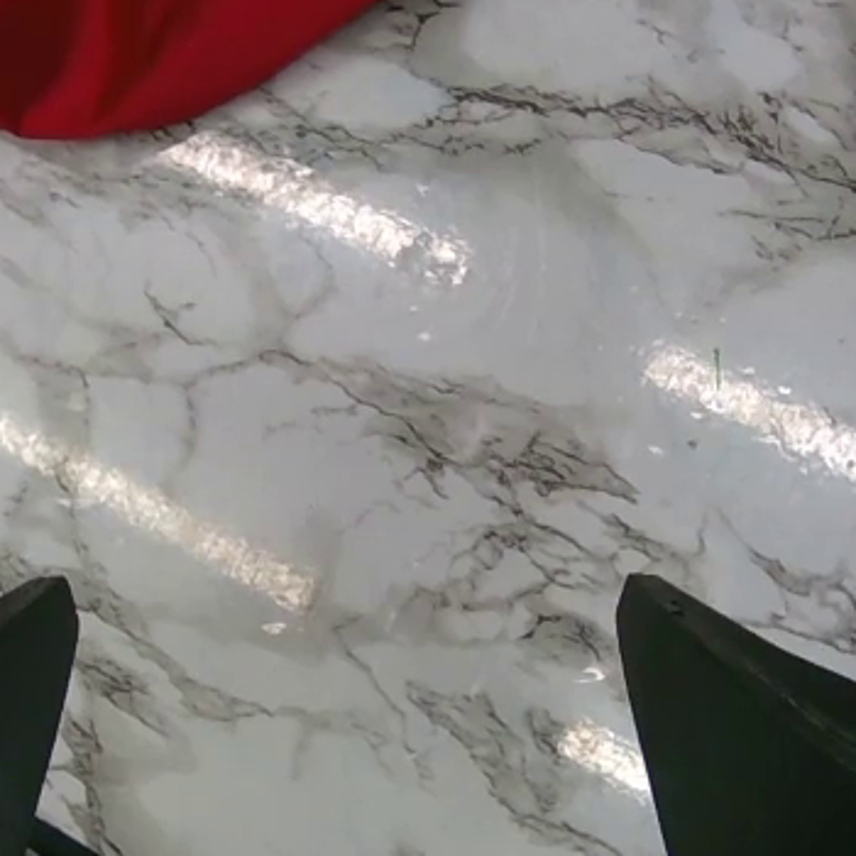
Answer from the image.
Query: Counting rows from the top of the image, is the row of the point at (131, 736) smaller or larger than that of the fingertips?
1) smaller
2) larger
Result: 2) larger
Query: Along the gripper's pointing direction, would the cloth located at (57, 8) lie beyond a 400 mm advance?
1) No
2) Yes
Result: 1) No
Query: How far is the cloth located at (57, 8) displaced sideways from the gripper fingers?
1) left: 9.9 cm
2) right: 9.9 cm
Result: 1) left: 9.9 cm
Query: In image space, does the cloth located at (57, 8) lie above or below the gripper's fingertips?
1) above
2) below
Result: 1) above
